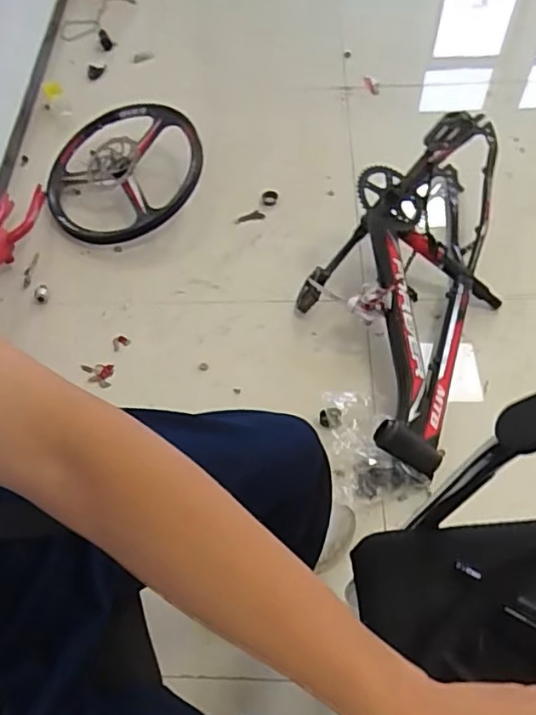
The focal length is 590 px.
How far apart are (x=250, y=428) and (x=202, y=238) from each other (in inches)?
42.74

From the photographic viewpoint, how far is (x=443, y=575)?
589 millimetres

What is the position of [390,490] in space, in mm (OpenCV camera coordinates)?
(228, 249, 1083)

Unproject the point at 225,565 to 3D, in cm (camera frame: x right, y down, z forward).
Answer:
(-2.2, 10.9, 29.4)

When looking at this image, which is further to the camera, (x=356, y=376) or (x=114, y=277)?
(x=114, y=277)

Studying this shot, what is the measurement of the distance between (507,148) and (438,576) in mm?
1466

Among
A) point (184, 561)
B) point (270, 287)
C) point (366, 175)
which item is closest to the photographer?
point (184, 561)

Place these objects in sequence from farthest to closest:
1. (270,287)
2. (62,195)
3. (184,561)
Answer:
(62,195), (270,287), (184,561)

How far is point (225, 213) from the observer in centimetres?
160.8

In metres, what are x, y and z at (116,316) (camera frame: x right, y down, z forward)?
(-0.362, -0.094, 1.397)

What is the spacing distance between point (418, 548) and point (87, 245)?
45.99 inches

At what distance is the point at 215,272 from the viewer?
4.713 feet

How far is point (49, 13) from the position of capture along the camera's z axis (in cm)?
193.9

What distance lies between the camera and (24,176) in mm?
1637

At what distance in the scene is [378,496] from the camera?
1084mm

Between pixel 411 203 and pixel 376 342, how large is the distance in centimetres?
33.5

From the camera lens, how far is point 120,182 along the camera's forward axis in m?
1.529

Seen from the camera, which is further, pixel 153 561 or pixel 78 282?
pixel 78 282

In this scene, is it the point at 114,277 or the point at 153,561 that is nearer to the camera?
the point at 153,561

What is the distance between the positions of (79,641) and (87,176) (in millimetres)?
1339

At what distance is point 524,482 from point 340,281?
598mm

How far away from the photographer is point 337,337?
132.6cm

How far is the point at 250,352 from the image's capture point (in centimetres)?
130.8
